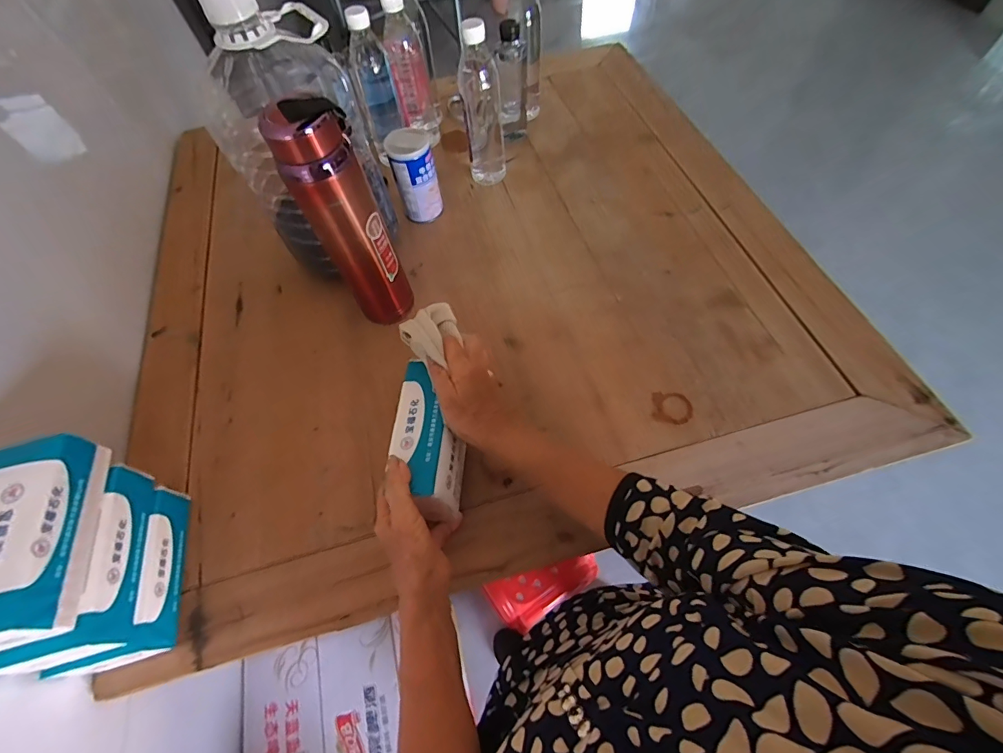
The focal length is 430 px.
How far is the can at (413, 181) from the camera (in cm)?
67.8
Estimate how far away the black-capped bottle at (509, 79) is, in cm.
73.8
